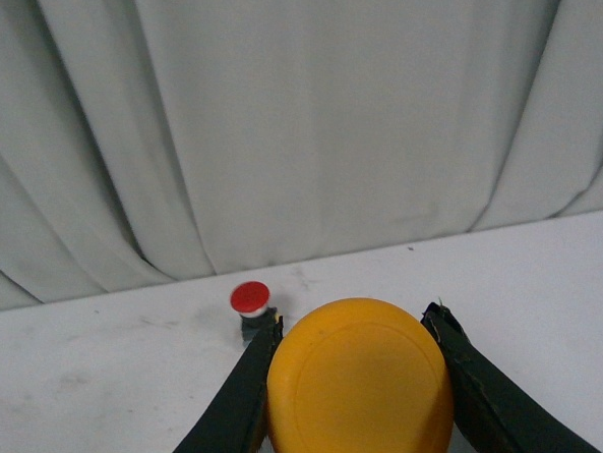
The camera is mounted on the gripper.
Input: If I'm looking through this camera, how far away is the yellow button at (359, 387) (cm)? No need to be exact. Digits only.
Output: 7
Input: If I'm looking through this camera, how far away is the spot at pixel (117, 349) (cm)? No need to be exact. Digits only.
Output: 45
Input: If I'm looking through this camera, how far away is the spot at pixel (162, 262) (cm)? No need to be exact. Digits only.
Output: 48
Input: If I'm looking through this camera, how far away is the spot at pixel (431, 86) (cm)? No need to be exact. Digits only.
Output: 36
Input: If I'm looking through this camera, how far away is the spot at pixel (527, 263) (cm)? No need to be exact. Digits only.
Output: 47
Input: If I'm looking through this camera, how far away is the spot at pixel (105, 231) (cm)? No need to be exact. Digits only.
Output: 43
